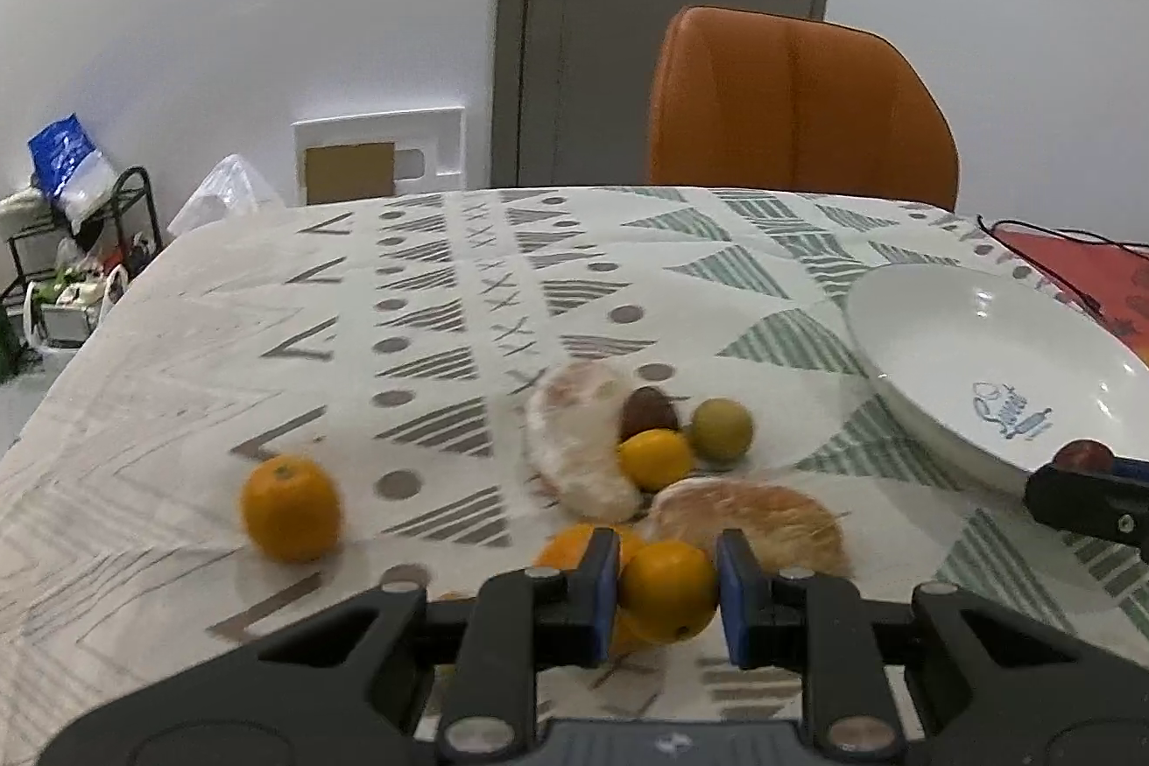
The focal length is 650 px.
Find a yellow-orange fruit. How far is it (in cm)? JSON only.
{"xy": [655, 459], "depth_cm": 25.0}
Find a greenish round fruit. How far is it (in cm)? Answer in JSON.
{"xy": [721, 430], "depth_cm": 26.7}
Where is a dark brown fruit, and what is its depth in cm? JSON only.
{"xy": [649, 412], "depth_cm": 26.7}
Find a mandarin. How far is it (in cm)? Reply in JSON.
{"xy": [292, 509], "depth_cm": 19.1}
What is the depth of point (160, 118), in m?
1.22
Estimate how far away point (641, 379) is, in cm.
31.3
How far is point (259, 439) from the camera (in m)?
0.24
